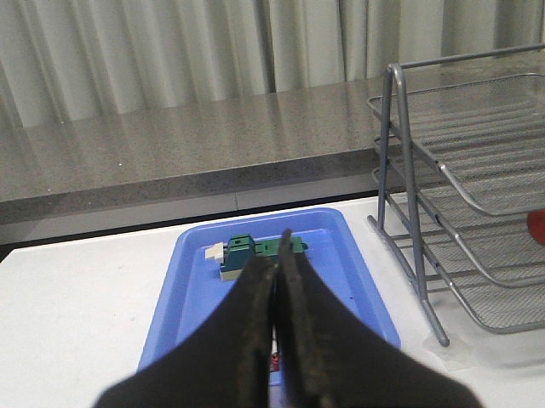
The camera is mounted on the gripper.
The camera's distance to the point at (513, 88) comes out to 627 mm.
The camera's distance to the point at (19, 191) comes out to 759 mm.
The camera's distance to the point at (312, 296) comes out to 90 mm.
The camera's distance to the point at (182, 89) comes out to 1174 mm.
